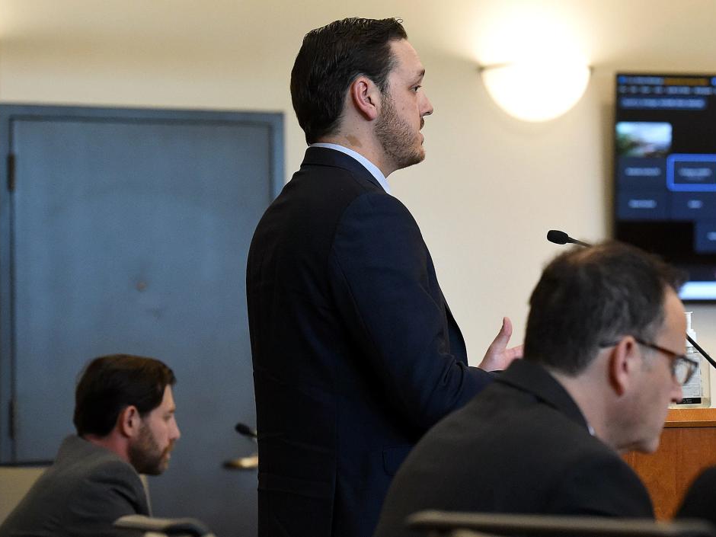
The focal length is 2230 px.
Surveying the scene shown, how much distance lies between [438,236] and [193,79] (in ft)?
3.98

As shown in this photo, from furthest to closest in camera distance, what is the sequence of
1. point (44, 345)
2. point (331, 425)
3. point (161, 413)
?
point (44, 345) > point (161, 413) > point (331, 425)

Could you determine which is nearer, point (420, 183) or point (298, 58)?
point (298, 58)

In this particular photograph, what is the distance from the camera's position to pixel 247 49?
8844mm

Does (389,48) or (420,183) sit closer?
(389,48)

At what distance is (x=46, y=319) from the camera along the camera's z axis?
8.41 m

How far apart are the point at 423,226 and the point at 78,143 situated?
147 cm

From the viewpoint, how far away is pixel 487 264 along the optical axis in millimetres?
9211

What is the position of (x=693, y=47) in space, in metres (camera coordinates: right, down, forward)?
(1.45, -0.95, 9.60)

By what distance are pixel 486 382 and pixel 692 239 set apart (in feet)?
18.7

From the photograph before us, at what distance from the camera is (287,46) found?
889 centimetres

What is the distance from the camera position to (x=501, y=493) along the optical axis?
2.38m

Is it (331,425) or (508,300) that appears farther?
(508,300)

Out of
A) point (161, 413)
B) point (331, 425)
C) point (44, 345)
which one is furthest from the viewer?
point (44, 345)

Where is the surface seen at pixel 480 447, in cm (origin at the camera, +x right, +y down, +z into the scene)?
(14, 20, 248)

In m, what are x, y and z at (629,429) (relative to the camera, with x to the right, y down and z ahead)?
(0.34, 0.20, 2.75)

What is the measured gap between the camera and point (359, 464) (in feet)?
12.1

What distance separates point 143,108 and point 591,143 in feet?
6.44

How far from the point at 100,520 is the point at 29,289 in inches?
120

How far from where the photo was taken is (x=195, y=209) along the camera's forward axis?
867 centimetres

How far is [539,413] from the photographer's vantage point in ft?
8.30

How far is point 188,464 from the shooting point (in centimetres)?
851

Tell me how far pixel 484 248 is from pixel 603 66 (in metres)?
0.96
